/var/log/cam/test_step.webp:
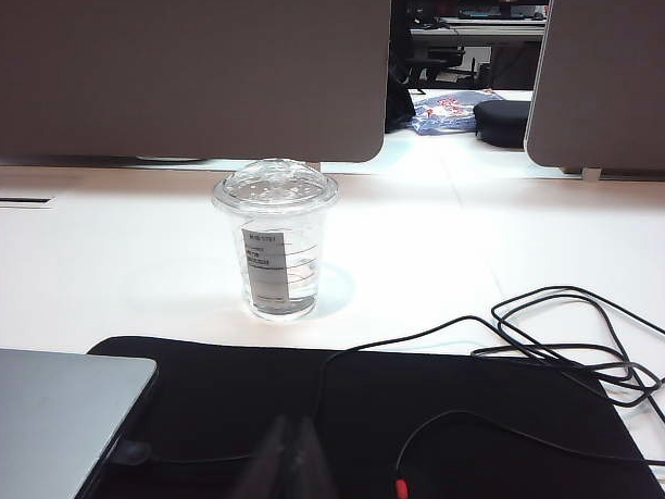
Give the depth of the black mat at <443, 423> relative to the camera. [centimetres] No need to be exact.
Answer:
30 centimetres
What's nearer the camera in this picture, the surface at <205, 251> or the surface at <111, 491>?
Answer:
the surface at <111, 491>
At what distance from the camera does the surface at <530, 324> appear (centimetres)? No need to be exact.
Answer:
40 centimetres
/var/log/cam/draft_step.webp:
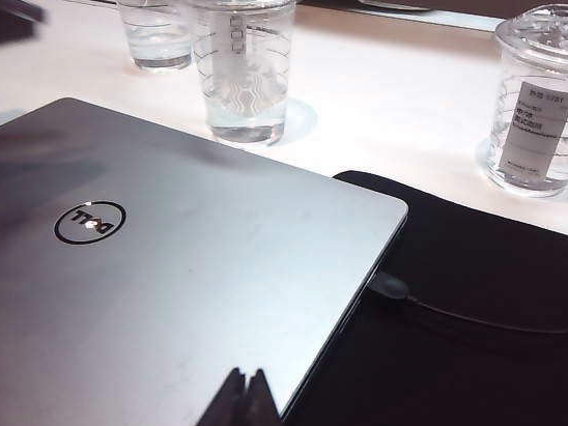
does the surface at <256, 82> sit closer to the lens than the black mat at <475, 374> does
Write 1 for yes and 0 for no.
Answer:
0
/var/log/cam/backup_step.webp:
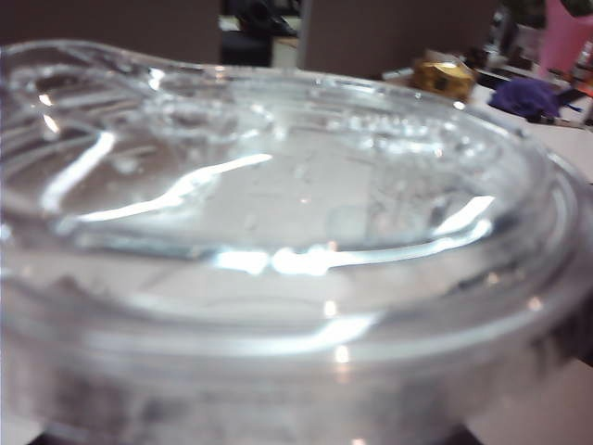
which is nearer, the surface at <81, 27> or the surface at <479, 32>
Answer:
the surface at <81, 27>
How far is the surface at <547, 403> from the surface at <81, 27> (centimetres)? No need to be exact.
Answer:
51 centimetres
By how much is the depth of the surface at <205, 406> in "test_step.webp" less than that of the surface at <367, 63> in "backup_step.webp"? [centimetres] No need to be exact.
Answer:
60 centimetres
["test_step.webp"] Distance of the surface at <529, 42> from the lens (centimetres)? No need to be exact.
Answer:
345 centimetres
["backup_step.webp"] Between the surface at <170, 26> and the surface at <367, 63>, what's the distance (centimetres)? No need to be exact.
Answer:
51 centimetres
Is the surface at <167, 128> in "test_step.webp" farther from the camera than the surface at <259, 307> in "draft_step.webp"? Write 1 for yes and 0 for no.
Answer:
1
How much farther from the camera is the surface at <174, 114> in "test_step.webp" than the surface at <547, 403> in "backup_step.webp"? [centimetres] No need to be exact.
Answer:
45 centimetres
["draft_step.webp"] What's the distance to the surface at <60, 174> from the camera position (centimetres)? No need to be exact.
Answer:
33 centimetres
